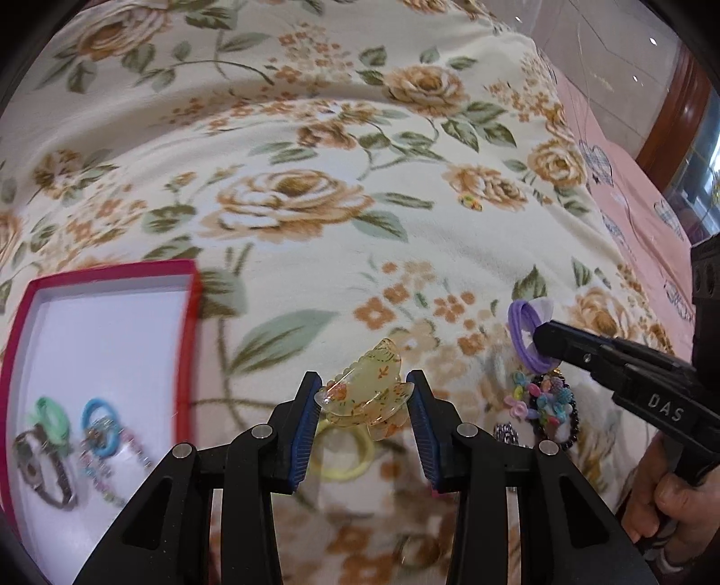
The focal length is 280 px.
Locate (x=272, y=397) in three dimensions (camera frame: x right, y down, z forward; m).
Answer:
(-0.055, 0.053, 0.153)

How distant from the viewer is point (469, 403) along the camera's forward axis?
16.8cm

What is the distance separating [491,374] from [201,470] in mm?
185

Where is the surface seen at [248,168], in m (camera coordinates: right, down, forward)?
(-0.132, -0.157, 0.265)

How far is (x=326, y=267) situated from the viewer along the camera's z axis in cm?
21.1

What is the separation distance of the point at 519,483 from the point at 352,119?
0.473 m

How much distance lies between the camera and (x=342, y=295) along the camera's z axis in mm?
201

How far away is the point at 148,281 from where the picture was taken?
0.166 metres

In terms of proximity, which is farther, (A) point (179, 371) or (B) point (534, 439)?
(B) point (534, 439)

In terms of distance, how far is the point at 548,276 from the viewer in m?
0.253

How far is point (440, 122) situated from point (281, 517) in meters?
0.614

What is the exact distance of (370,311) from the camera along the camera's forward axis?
19.8 cm

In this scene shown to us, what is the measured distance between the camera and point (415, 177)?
314 millimetres

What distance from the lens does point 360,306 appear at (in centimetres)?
19.9

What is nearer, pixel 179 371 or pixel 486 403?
pixel 179 371

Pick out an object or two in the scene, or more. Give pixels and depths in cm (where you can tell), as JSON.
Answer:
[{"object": "blue hair tie", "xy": [99, 425]}, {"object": "red box", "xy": [189, 342], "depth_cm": 15.2}, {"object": "green hair tie", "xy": [52, 414]}, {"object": "watch", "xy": [41, 468]}, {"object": "yellow hair tie", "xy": [344, 455]}, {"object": "bead bracelet", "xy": [113, 464]}]

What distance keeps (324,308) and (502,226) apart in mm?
237
